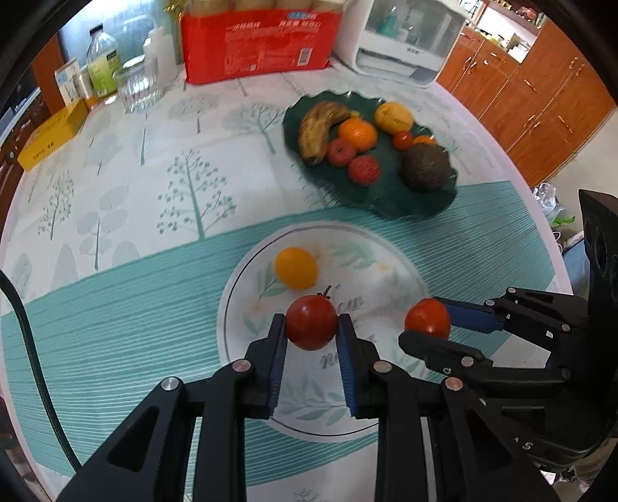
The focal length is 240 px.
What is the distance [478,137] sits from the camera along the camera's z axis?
0.396 m

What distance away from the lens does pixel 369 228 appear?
9.42 inches

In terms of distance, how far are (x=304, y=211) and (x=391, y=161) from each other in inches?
5.68

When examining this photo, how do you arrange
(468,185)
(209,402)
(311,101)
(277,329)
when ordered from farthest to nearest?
(468,185) → (311,101) → (277,329) → (209,402)

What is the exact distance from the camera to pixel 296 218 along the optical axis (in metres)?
0.229

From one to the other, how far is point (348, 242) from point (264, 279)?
0.089 metres

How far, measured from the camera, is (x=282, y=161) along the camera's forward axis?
0.255 metres

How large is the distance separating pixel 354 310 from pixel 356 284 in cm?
2.5

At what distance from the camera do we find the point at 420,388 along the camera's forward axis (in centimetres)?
6.9

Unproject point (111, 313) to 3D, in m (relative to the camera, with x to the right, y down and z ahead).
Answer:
(-0.186, 0.049, 0.163)

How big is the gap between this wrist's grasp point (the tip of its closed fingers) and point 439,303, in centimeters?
8.7

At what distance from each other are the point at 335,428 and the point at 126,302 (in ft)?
0.711

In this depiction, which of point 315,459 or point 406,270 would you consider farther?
point 406,270

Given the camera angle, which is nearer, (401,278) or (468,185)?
(401,278)

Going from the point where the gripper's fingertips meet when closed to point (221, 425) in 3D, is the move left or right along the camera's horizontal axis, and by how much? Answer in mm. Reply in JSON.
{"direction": "left", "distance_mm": 23}

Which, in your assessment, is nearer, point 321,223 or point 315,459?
point 315,459

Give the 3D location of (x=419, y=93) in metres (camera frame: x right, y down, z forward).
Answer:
(0.269, -0.403, 0.416)

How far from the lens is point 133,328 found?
6.47 inches

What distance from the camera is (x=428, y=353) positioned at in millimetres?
116

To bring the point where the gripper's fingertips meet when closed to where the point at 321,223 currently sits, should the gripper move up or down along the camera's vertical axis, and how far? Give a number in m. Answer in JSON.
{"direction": "up", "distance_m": 0.072}

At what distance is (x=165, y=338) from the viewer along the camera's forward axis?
0.168 meters

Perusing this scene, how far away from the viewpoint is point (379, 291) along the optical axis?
0.215 metres

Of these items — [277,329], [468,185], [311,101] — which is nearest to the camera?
[277,329]

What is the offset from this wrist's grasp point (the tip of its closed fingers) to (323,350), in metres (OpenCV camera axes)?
(0.013, 0.039, 0.057)

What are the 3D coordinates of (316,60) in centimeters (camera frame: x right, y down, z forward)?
(1.8, -39.8, 34.6)

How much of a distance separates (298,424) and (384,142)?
0.344m

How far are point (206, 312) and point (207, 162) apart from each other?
0.170m
